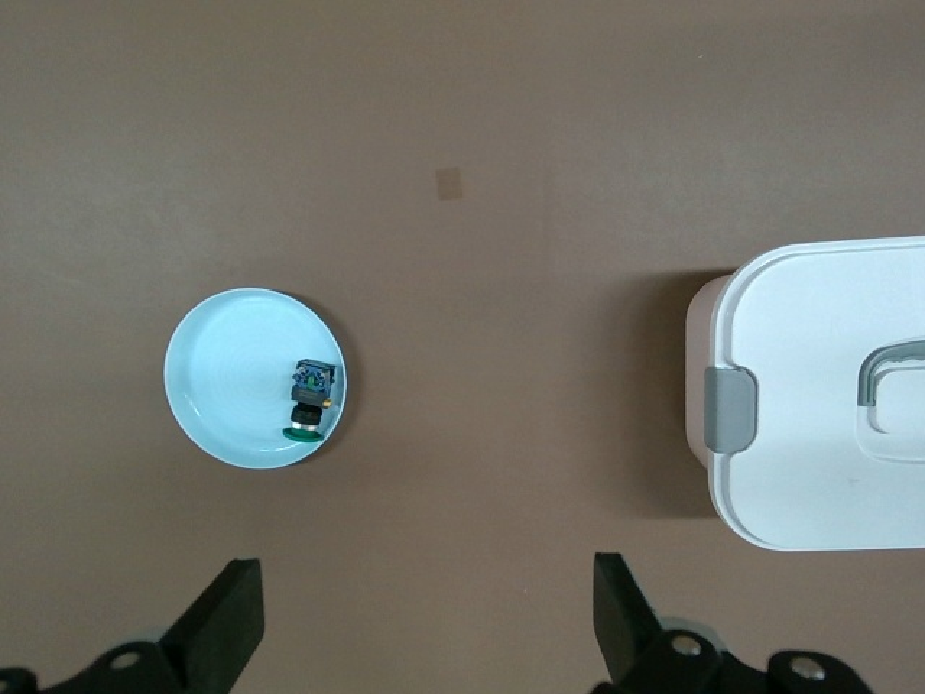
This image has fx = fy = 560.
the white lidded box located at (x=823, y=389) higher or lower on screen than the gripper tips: higher
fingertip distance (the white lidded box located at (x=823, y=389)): 37.0 cm
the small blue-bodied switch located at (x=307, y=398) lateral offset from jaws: left: 14.7 cm
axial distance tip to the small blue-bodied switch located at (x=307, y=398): 38.3 cm
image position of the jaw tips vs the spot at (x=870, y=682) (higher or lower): higher
